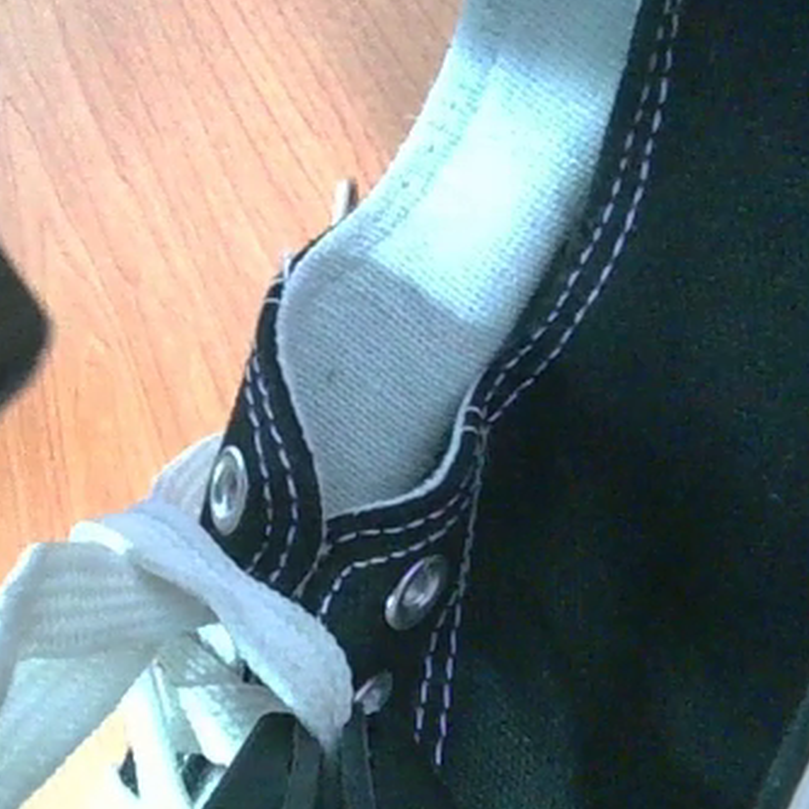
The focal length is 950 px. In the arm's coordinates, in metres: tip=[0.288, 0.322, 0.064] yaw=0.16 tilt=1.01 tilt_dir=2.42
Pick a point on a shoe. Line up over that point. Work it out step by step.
Shoe: pixel (524, 626)
Where the gripper would land: (488, 750)
Offset right in the image ≈ 0.006 m
Offset up in the image ≈ 0.015 m
Image right, in the arm's axes = (cos(yaw), sin(yaw)) = (cos(0.16), sin(0.16)) = (0.987, 0.159)
Image up, in the arm's axes = (-sin(yaw), cos(yaw)) = (-0.159, 0.987)
Move = offset right * image right + offset up * image up = 0.006 * (0.987, 0.159) + 0.015 * (-0.159, 0.987) = (0.004, 0.016) m
New position = tip + move = (0.288, 0.322) + (0.004, 0.016) = (0.292, 0.338) m
Distance to move = sqrt(0.004^2 + 0.016^2) = 0.016 m
Lined up before the move (within 0.02 m)? 0.016 < 0.02, so yes
